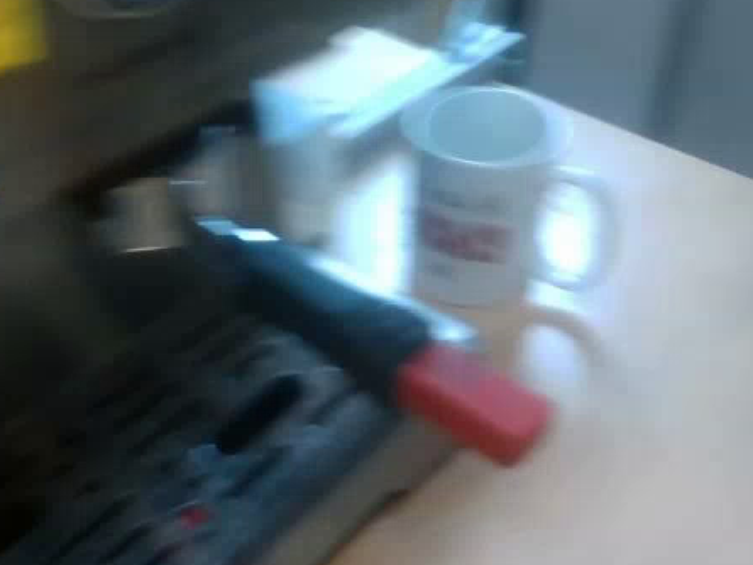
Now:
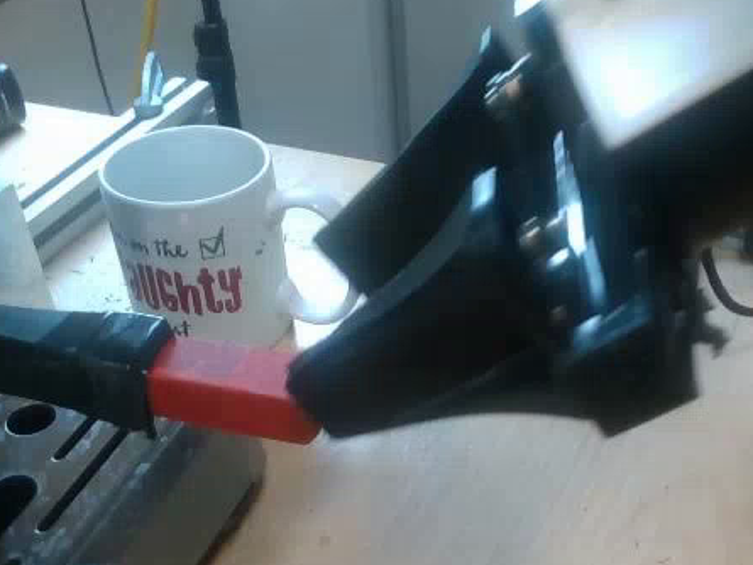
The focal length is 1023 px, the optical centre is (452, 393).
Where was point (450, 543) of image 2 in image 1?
[632, 517]
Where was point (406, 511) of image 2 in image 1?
[599, 478]
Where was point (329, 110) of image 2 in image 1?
[603, 54]
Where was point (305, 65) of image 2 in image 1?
[592, 5]
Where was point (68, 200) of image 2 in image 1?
[364, 125]
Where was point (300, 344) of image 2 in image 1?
[537, 302]
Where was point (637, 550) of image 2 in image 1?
out of view
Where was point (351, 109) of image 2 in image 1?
[625, 56]
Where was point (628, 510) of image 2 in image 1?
out of view
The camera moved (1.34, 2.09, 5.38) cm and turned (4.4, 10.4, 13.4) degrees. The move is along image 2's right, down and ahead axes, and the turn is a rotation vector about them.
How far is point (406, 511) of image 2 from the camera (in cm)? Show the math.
Match in image 1: (599, 478)
Lens distortion: small
With the camera's turn undone = (599, 478) rotated by (-4.4, -10.4, -13.4) degrees = (439, 541)
Disparity in x = 439 - 406 = 33 px
Pixels from centre = 439 - 452 = -13 px
Depth = (focal length * move right - pixels from centre * move ahead) / disparity = (1023 * 1.34 - (-13) * 5.38) / 33 = (1370.82 - (-69.94)) / 33 = 1440.76 / 33 = 43.7 cm
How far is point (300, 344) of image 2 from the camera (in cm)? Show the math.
Match in image 1: (537, 302)
Lens distortion: small
With the camera's turn undone = (537, 302) rotated by (-4.4, -10.4, -13.4) degrees = (338, 385)
Disparity in y = 385 - 344 = 41 px
Pixels from centre = 385 - 393 = -8 px
Depth = (focal length * move down - pixels from centre * move ahead) / disparity = (1023 * 2.09 - (-8) * 5.38) / 41 = (2138.07 - (-43.04)) / 41 = 2181.11 / 41 = 53.2 cm
